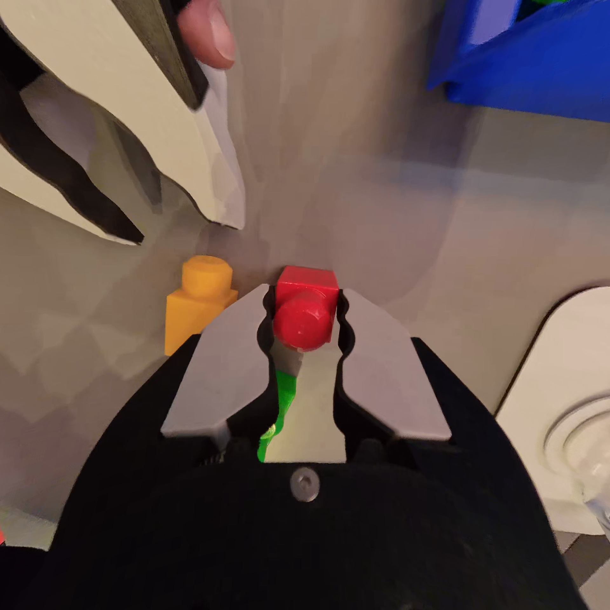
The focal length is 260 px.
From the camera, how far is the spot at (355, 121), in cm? Around 13.4 cm.
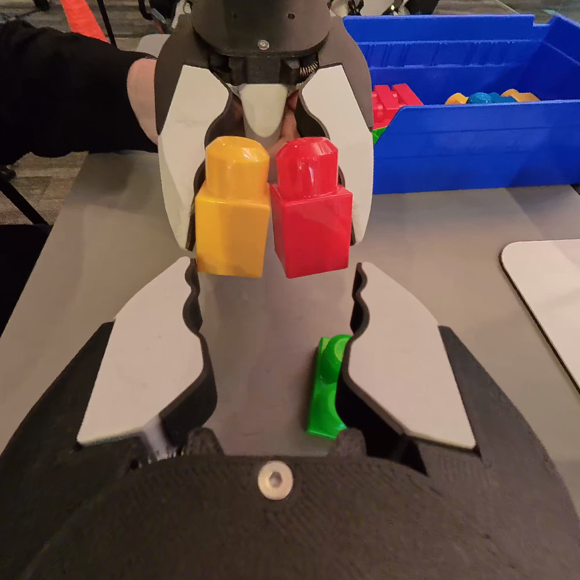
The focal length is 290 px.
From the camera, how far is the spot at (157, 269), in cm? Around 25.8 cm.
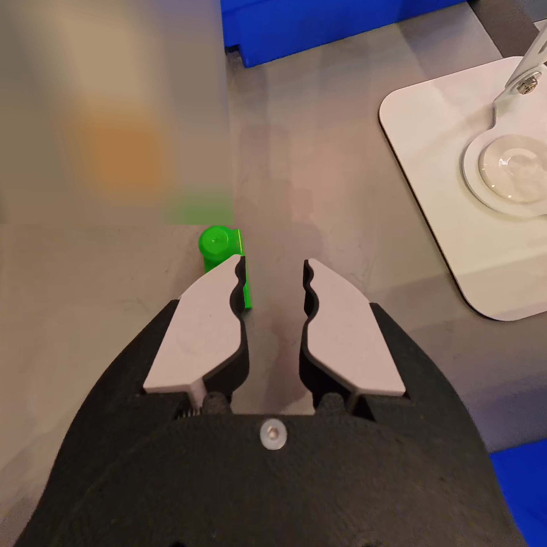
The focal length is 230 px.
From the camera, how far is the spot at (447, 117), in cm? Around 21.3 cm.
